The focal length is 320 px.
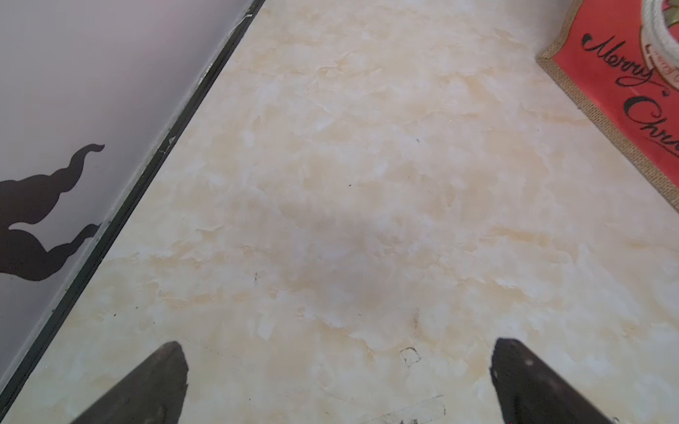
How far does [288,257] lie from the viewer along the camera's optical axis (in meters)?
0.30

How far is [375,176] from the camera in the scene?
325mm

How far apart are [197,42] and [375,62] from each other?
249 millimetres

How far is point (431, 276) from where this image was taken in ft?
0.93

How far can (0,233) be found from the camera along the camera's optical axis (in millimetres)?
277

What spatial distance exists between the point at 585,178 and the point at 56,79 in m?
0.51

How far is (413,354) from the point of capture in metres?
0.26

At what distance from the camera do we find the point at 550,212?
30.1 centimetres

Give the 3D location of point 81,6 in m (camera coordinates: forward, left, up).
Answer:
(0.287, 0.245, 0.183)

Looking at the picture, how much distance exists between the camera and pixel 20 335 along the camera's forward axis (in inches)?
12.25

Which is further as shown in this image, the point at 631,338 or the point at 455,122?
the point at 455,122

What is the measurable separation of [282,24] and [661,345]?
49.8cm

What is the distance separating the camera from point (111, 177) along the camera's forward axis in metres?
0.36

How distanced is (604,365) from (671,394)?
0.139 ft

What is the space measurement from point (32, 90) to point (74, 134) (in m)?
0.05

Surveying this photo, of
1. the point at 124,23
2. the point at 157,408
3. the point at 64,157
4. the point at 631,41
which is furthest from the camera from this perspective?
the point at 124,23

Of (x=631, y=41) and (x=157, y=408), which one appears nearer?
(x=157, y=408)

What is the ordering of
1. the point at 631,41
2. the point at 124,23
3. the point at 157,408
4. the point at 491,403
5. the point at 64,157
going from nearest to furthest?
the point at 157,408 < the point at 491,403 < the point at 631,41 < the point at 64,157 < the point at 124,23

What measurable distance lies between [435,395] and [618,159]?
28.0 cm

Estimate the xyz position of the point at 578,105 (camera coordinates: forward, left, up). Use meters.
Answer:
(0.346, -0.261, 0.110)

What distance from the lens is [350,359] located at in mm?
261

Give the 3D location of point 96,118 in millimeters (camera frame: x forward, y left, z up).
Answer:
(327, 255, 93)

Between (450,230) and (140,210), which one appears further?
(140,210)
